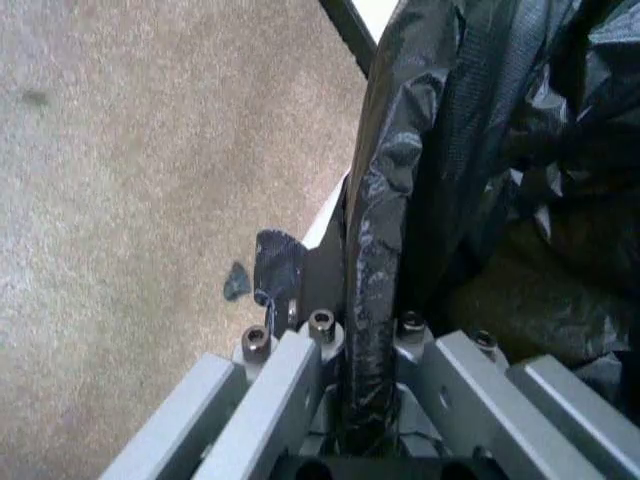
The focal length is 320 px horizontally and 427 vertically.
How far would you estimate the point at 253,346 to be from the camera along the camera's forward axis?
9.2 centimetres

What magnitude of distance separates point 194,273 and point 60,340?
15.5cm

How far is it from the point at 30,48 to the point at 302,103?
1.072ft

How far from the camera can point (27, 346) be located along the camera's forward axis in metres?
0.342

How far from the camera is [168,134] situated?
399 millimetres

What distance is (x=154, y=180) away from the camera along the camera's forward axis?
0.397 metres

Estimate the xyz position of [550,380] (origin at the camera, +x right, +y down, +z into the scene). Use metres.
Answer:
(0.053, 0.024, 0.073)

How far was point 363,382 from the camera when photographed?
0.090 meters

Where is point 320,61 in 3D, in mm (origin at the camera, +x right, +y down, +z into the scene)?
(4, -219, 525)

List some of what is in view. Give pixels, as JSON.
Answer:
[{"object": "black film", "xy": [372, 329]}]

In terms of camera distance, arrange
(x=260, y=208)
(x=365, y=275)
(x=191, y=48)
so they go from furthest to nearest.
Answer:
(x=260, y=208), (x=191, y=48), (x=365, y=275)

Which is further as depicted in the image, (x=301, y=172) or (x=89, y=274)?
(x=301, y=172)

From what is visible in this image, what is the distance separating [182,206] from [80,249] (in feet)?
0.382

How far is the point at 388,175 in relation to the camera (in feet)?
0.299

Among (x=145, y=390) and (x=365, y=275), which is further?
(x=145, y=390)

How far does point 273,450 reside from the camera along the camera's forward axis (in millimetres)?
65

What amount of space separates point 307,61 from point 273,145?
116 millimetres

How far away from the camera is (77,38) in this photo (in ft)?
1.084
